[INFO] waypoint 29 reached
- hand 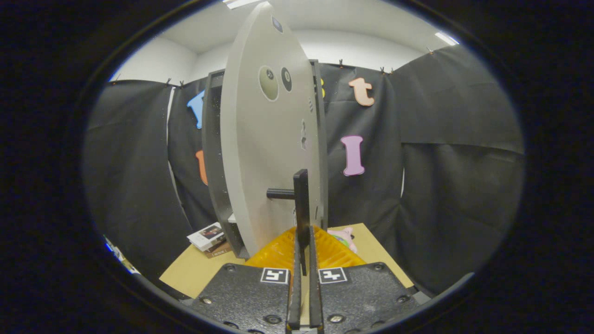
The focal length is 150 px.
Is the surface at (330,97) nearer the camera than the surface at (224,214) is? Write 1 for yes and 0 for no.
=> 0
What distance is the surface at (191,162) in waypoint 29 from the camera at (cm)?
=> About 85.7 cm
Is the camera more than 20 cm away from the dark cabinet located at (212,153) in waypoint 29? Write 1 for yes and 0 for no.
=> 1
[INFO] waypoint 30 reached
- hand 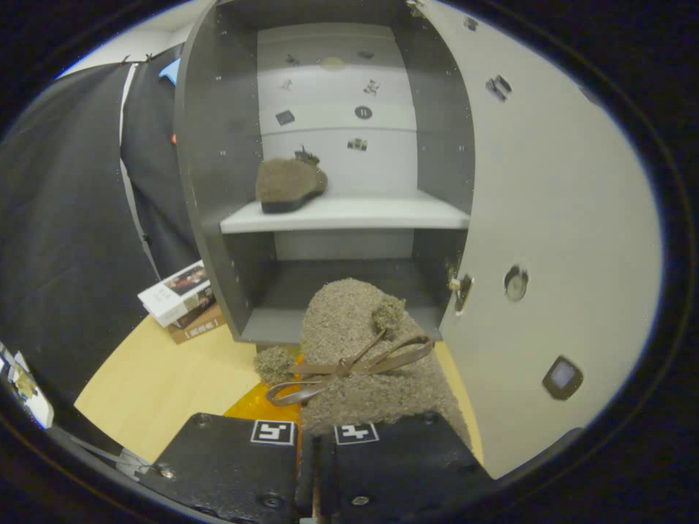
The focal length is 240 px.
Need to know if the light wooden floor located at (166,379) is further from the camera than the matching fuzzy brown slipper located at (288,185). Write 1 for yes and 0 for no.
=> 1
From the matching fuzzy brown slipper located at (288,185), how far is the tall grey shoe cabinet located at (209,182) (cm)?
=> About 10.7 cm
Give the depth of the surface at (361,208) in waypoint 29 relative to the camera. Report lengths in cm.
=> About 102.2 cm
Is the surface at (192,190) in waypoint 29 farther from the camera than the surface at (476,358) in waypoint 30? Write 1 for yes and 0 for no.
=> 1
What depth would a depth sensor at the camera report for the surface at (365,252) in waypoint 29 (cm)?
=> About 62.7 cm
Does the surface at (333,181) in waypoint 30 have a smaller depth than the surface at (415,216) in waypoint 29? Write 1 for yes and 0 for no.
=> 1
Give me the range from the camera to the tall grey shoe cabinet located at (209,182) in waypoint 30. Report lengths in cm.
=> About 25.1 cm
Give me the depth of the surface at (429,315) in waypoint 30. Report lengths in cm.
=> About 39.2 cm
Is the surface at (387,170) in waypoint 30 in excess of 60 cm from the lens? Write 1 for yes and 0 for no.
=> 0
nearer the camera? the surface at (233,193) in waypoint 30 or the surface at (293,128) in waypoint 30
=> The surface at (233,193) in waypoint 30
